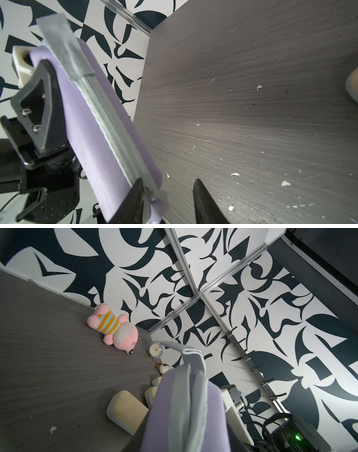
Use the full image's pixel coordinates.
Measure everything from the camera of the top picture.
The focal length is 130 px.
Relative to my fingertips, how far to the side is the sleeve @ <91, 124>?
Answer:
6.5 centimetres left
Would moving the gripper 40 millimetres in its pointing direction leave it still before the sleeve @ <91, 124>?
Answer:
no
